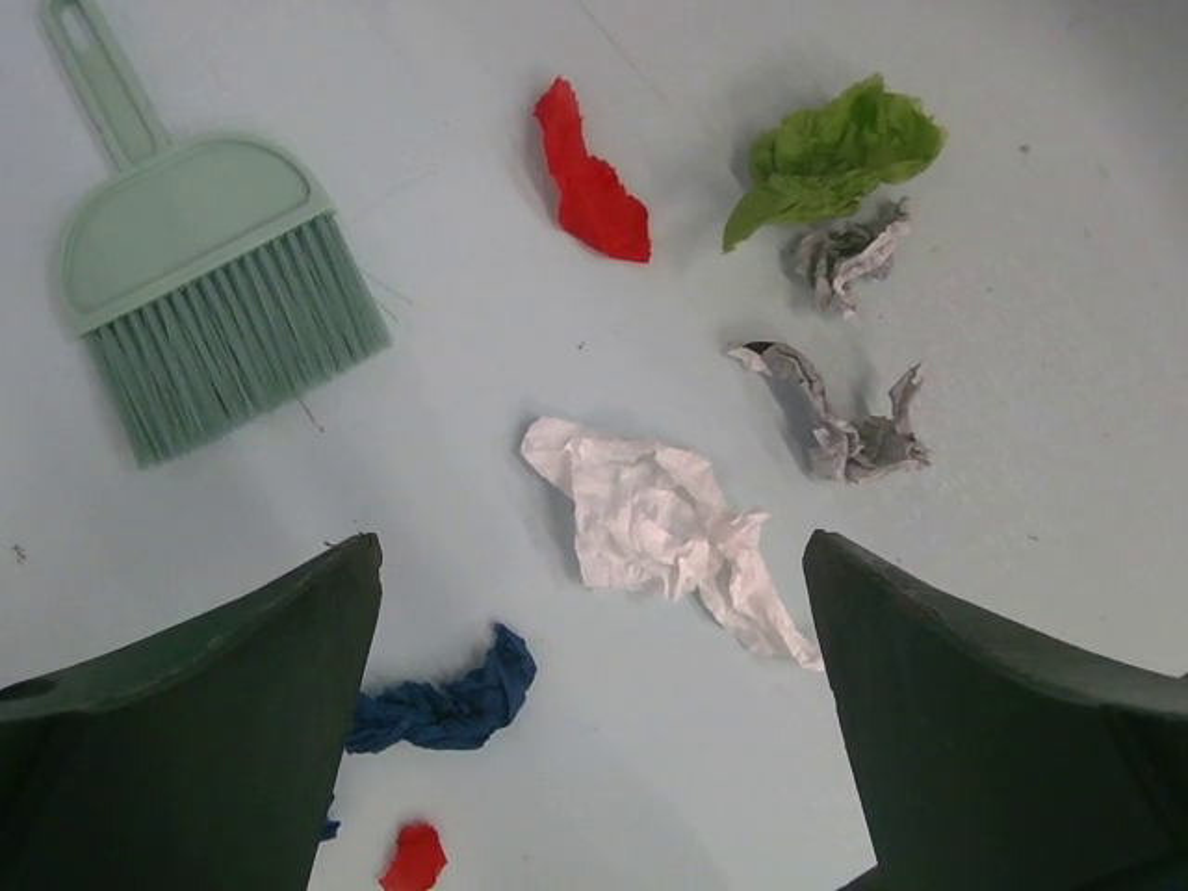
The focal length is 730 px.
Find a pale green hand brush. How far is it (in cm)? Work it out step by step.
Location: (216, 296)
Edges: (62, 251), (276, 149)
Size in the image = √((276 - 62)² + (251 - 149)²) = 237 px
Actual size ≈ 10.1 cm
Distance = focal length × actual size / size in the image = 730 × 10.1 / 237 = 31.1 cm
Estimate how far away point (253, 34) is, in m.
0.307
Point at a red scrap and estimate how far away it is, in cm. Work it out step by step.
Location: (600, 212)
Edges: (536, 106), (630, 260)
Size in the image = √((630 - 536)² + (260 - 106)²) = 180 px
Actual size ≈ 7.6 cm
Distance = focal length × actual size / size in the image = 730 × 7.6 / 180 = 30.8 cm
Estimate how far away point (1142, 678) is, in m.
0.078
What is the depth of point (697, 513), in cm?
32.2
